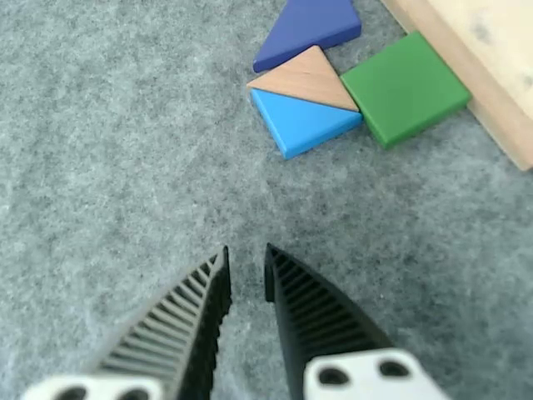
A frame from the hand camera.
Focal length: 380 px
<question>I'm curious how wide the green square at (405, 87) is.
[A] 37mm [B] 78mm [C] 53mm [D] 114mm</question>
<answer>[A]</answer>
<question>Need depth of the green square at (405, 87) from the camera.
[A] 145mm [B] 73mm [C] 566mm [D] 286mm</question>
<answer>[A]</answer>
